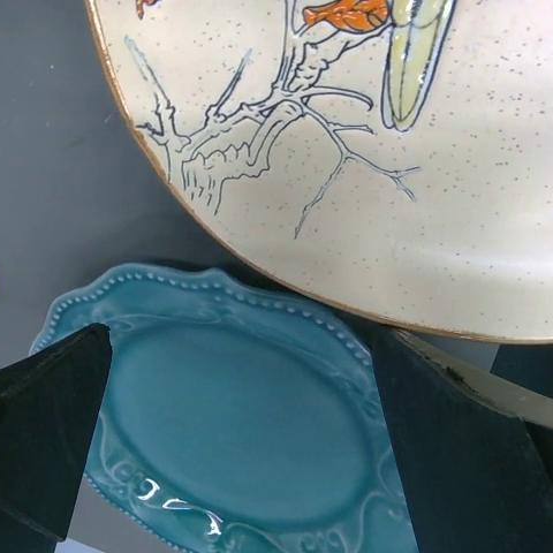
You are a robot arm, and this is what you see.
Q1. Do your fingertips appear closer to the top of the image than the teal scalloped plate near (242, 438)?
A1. yes

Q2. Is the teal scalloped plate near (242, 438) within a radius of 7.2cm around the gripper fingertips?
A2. no

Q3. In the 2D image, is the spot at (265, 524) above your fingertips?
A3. no

